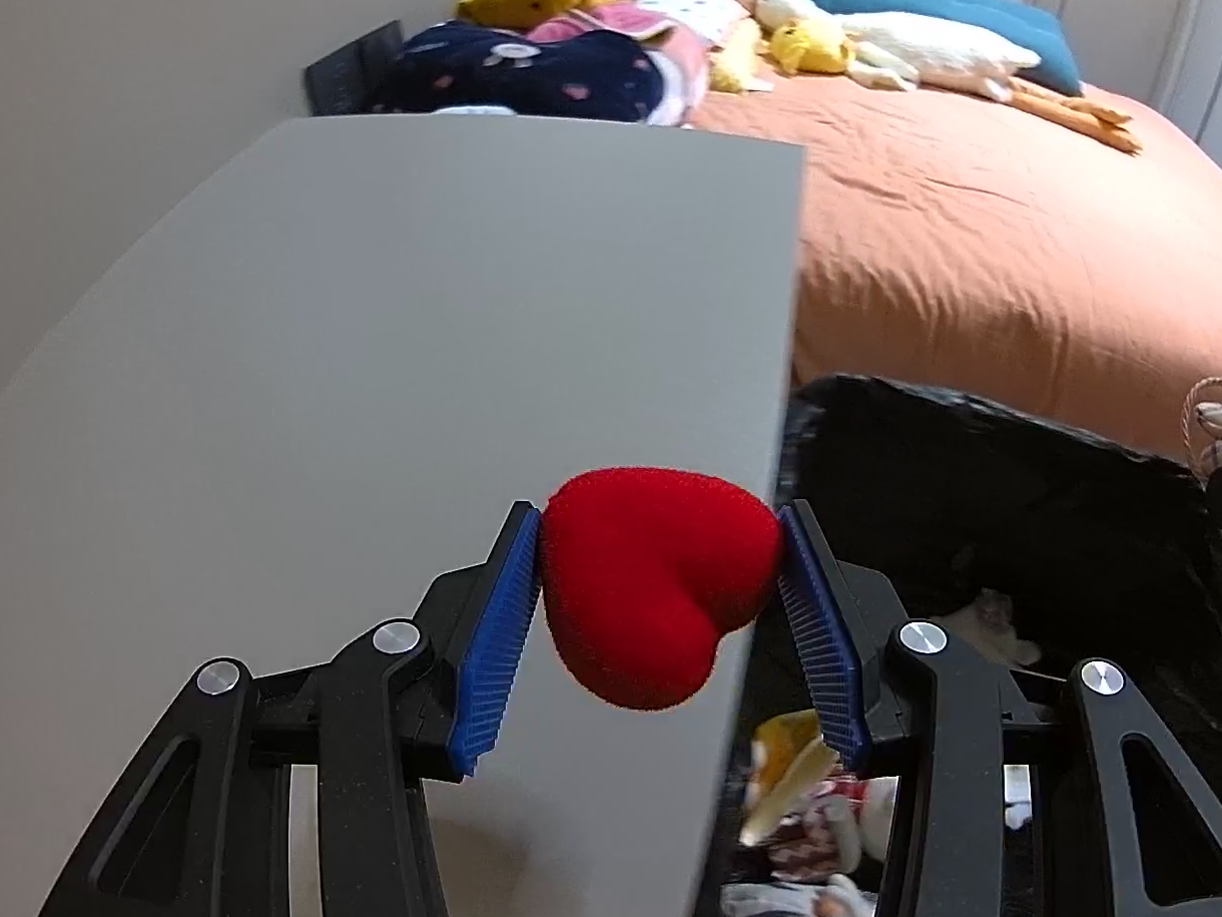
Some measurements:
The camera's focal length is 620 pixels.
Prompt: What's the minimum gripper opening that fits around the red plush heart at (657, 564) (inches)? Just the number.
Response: 1.6

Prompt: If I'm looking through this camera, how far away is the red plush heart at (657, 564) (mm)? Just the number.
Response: 104

